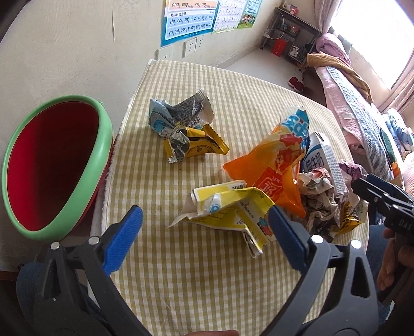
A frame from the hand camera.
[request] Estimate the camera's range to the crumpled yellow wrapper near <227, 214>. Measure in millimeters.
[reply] around 164 mm
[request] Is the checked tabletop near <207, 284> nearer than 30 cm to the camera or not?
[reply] yes
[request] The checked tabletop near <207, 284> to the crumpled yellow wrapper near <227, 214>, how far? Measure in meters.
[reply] around 0.087 m
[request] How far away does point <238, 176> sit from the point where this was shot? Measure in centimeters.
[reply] around 19.0 cm
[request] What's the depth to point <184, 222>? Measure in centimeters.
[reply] around 16.8 cm
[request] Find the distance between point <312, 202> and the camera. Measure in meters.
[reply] around 0.177 m
